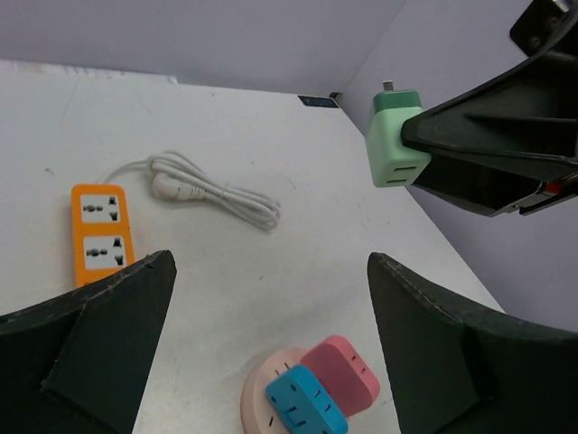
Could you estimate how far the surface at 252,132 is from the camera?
0.588 m.
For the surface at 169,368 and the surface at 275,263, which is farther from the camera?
The surface at 275,263.
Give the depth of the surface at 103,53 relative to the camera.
0.511 m.
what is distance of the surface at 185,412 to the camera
0.300 m.
